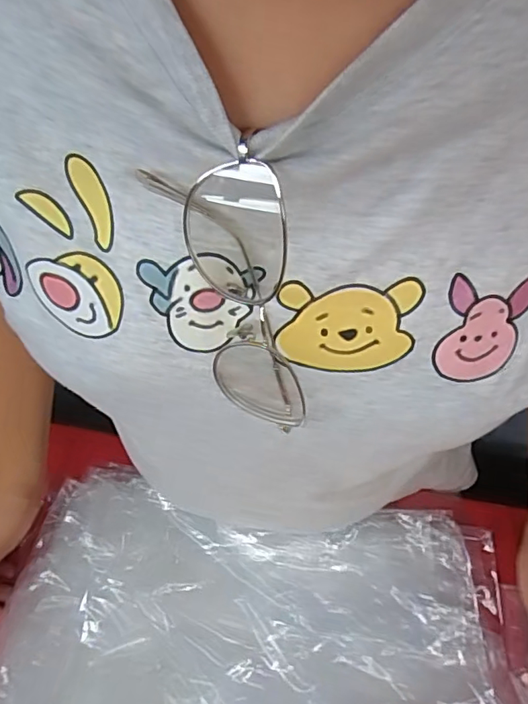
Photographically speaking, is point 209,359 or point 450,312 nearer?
point 450,312

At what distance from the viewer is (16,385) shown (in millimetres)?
450

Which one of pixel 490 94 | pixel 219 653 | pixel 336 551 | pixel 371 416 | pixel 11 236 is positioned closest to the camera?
pixel 490 94

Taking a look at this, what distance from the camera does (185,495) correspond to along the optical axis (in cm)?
40.0

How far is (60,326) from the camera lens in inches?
9.49

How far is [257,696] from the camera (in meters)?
0.43

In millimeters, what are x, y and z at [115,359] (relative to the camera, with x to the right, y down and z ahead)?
(-69, 3, 239)

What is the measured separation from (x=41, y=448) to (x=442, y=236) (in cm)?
41.3

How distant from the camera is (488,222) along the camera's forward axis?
0.20 m

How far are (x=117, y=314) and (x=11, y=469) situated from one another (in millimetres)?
304

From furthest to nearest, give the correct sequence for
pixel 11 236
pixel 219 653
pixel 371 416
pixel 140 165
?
pixel 219 653
pixel 371 416
pixel 11 236
pixel 140 165

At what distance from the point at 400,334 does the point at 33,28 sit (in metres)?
0.18

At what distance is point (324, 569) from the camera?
0.48 metres

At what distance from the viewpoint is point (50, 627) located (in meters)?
0.45

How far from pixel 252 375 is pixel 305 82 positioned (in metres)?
0.12

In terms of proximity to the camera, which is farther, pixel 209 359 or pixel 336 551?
pixel 336 551

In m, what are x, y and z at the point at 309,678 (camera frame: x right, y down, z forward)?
(0.039, 0.282, 0.441)

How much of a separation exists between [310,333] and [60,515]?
40.0 cm

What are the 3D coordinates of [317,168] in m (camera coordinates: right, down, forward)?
(0.018, -0.063, 0.176)

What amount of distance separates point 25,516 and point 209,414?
0.29m

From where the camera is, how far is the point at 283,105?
6.90 inches

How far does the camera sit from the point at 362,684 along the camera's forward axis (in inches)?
17.28

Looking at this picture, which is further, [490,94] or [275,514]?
[275,514]
